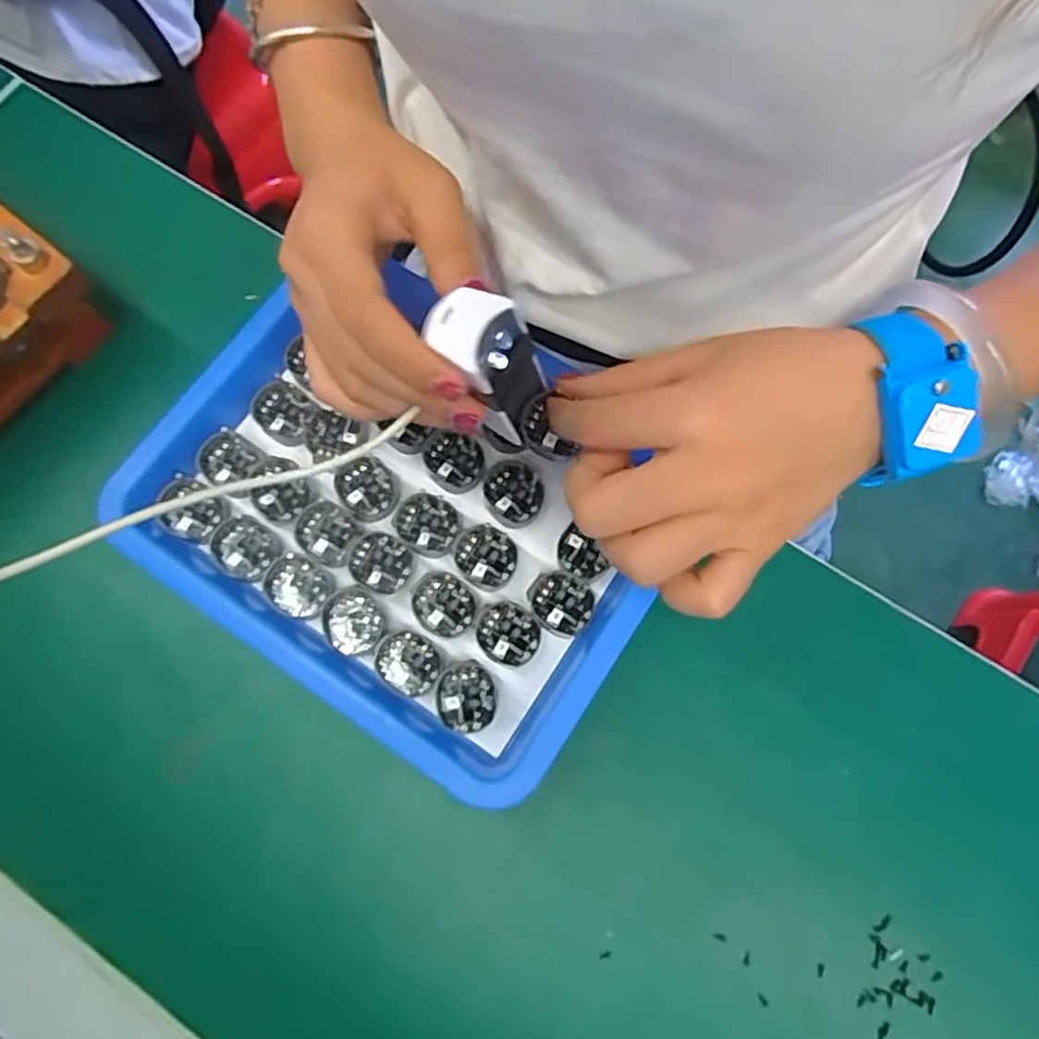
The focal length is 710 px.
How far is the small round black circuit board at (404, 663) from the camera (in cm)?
30.0
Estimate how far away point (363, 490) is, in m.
0.315
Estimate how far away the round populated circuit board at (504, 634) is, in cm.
30.1
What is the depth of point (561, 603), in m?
0.304
